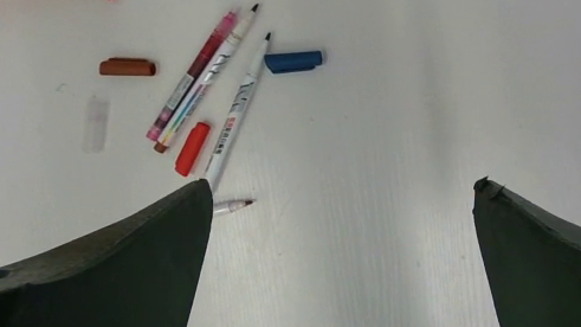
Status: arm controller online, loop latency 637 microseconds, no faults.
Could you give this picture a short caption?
Markers and loose caps on a white surface

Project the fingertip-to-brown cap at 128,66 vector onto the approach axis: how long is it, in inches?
approx. 7.1 inches

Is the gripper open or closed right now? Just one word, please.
Open

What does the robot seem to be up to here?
It may be about to pick up or sort the things lying on the table.

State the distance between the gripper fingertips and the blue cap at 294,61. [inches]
approx. 8.0 inches

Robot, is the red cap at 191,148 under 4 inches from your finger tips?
nope

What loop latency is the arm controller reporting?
The reported loop latency is 637 microseconds.

